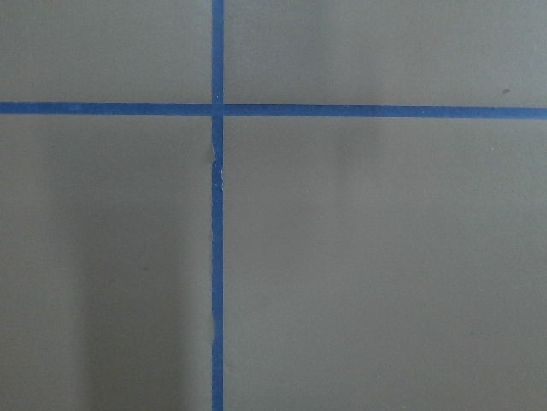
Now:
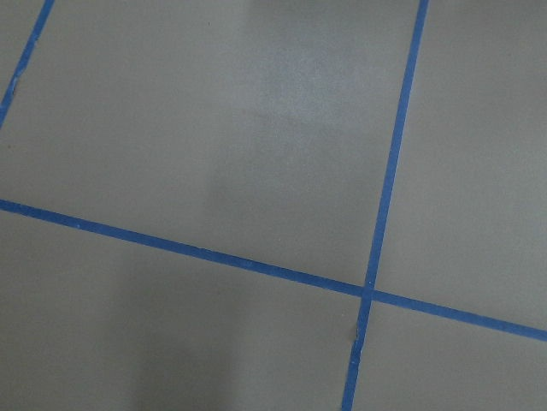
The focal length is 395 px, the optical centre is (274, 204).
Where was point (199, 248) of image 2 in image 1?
[18, 103]
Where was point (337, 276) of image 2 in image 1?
[179, 98]
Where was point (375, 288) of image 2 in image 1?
[224, 102]
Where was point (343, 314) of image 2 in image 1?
[195, 138]
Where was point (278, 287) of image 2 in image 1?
[117, 125]
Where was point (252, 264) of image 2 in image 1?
[82, 106]
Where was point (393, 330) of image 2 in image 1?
[253, 143]
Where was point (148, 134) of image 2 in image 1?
out of view
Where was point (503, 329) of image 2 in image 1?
[372, 114]
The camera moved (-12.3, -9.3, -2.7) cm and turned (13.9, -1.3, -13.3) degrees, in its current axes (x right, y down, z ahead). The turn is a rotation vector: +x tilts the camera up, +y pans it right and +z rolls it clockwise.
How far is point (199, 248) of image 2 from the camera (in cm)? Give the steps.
Same point in image 1: (18, 103)
Lens distortion: small
With the camera's turn undone = (18, 103) rotated by (-13.9, 1.3, 13.3) degrees = (60, 150)
Parallax in x = 60 - 199 = -139 px
Pixels from centre = 60 - 274 = -214 px
Depth = (focal length × move right - pixels from centre × move ahead) / parallax = (395 × (-12.3) - (-214) × (-2.7)) / (-139) = (-4858.5 - 577.8) / (-139) = -5436.3 / (-139) = 39.1 cm
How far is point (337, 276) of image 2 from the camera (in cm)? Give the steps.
Same point in image 1: (179, 98)
Lens distortion: small
With the camera's turn undone = (179, 98) rotated by (-13.9, 1.3, 13.3) degrees = (207, 179)
Parallax in x = 207 - 337 = -130 px
Pixels from centre = 207 - 274 = -67 px
Depth = (focal length × move right - pixels from centre × move ahead) / parallax = (395 × (-12.3) - (-67) × (-2.7)) / (-130) = (-4858.5 - 180.9) / (-130) = -5039.4 / (-130) = 38.8 cm
